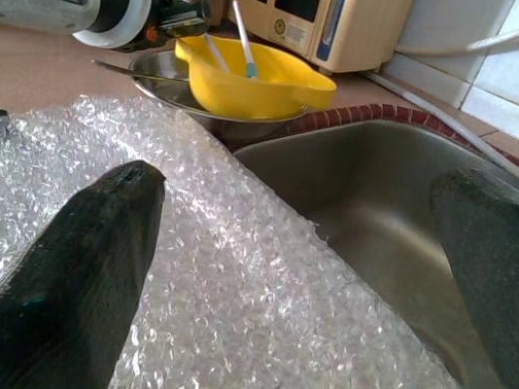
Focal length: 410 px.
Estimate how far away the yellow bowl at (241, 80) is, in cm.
33.1
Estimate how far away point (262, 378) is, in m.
0.15
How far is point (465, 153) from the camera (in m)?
0.46
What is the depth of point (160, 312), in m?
0.17
